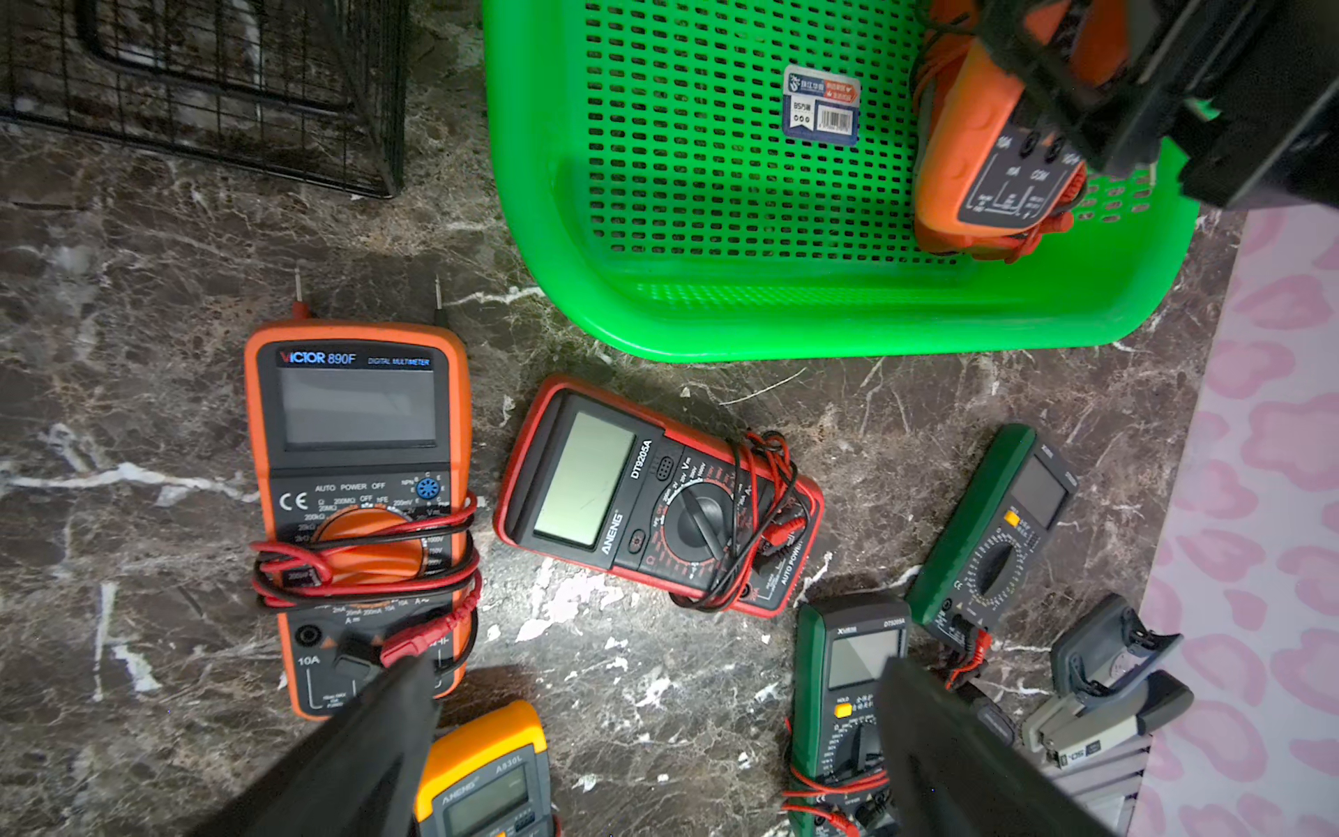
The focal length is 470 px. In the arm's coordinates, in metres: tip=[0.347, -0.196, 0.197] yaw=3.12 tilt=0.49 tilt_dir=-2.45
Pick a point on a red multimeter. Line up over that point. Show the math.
Red multimeter: pixel (630, 495)
Going straight down, the gripper lands at: (544, 480)
Offset right in the image ≈ 0.043 m
Offset up in the image ≈ -0.012 m
Image right, in the arm's axes = (cos(yaw), sin(yaw)) = (cos(3.12), sin(3.12)) = (-1.000, 0.022)
Image up, in the arm's axes = (-sin(yaw), cos(yaw)) = (-0.022, -1.000)
Move = offset right × image right + offset up × image up = 0.043 × (-1.000, 0.022) + (-0.012) × (-0.022, -1.000) = (-0.043, 0.013) m
Goal = tip + move = (0.347, -0.196) + (-0.043, 0.013) = (0.304, -0.183) m
Length of the move = √((-0.043)² + 0.013²) = 0.045 m
Lined up already (within 0.02 m)? 0.045 ≥ 0.02, so no
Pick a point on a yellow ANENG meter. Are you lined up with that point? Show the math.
Yellow ANENG meter: pixel (485, 774)
Going straight down, the gripper lands at: (544, 480)
Offset right in the image ≈ -0.036 m
Offset up in the image ≈ -0.145 m
Image right, in the arm's axes = (cos(yaw), sin(yaw)) = (cos(3.12), sin(3.12)) = (-1.000, 0.022)
Image up, in the arm's axes = (-sin(yaw), cos(yaw)) = (-0.022, -1.000)
Move = offset right × image right + offset up × image up = -0.036 × (-1.000, 0.022) + (-0.145) × (-0.022, -1.000) = (0.039, 0.144) m
Goal = tip + move = (0.347, -0.196) + (0.039, 0.144) = (0.386, -0.052) m
Length of the move = √(0.039² + 0.144²) = 0.149 m
Lined up (within 0.02 m)? 0.149 ≥ 0.02, so no
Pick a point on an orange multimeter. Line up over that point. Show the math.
Orange multimeter: pixel (365, 573)
Going straight down, the gripper lands at: (544, 480)
Offset right in the image ≈ -0.077 m
Offset up in the image ≈ -0.027 m
Image right, in the arm's axes = (cos(yaw), sin(yaw)) = (cos(3.12), sin(3.12)) = (-1.000, 0.022)
Image up, in the arm's axes = (-sin(yaw), cos(yaw)) = (-0.022, -1.000)
Move = offset right × image right + offset up × image up = -0.077 × (-1.000, 0.022) + (-0.027) × (-0.022, -1.000) = (0.078, 0.025) m
Goal = tip + move = (0.347, -0.196) + (0.078, 0.025) = (0.425, -0.171) m
Length of the move = √(0.078² + 0.025²) = 0.082 m
Lined up already (within 0.02 m)? 0.082 ≥ 0.02, so no
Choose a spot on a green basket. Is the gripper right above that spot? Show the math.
Green basket: pixel (713, 239)
Going straight down, the gripper lands at: (544, 480)
Offset right in the image ≈ 0.103 m
Offset up in the image ≈ 0.117 m
Image right, in the arm's axes = (cos(yaw), sin(yaw)) = (cos(3.12), sin(3.12)) = (-1.000, 0.022)
Image up, in the arm's axes = (-sin(yaw), cos(yaw)) = (-0.022, -1.000)
Move = offset right × image right + offset up × image up = 0.103 × (-1.000, 0.022) + 0.117 × (-0.022, -1.000) = (-0.106, -0.115) m
Goal = tip + move = (0.347, -0.196) + (-0.106, -0.115) = (0.241, -0.311) m
Length of the move = √((-0.106)² + (-0.115)²) = 0.156 m
Lined up (within 0.02 m)? 0.156 ≥ 0.02, so no
